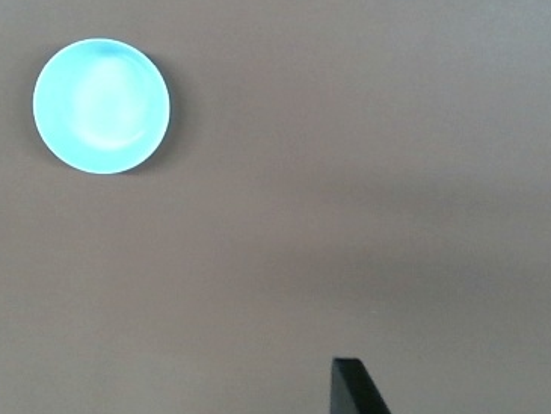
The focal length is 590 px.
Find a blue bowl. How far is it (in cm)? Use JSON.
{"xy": [101, 108], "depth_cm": 55.3}
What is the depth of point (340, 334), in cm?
60.9
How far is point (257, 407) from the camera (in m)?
0.627
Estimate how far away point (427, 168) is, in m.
0.570
